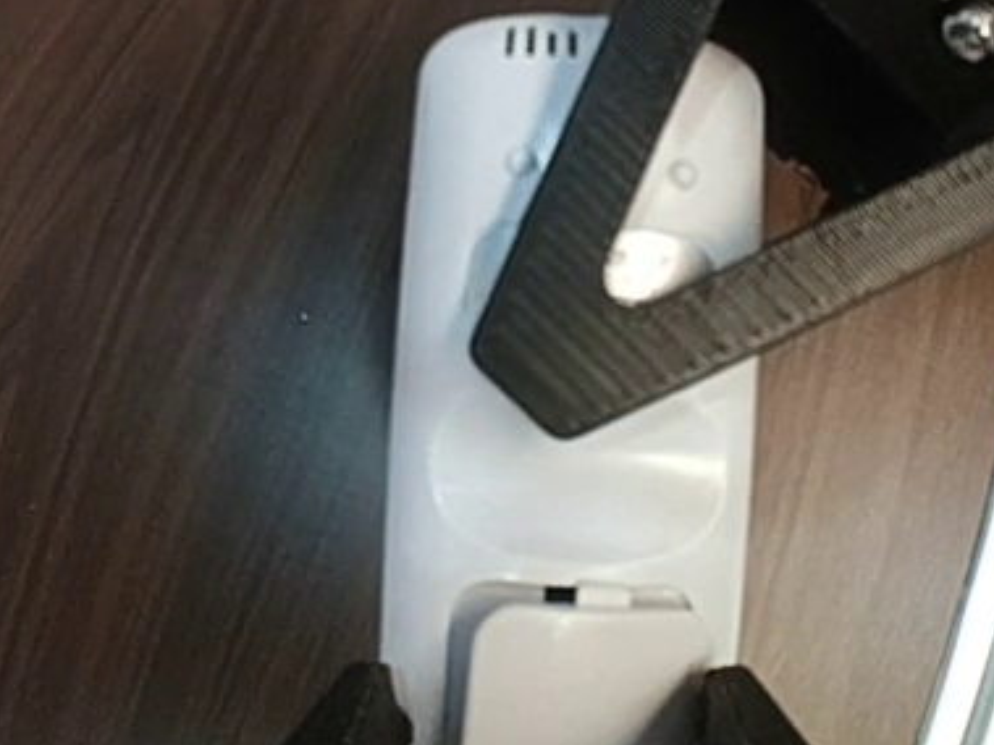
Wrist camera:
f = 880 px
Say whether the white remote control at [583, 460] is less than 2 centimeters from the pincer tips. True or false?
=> false
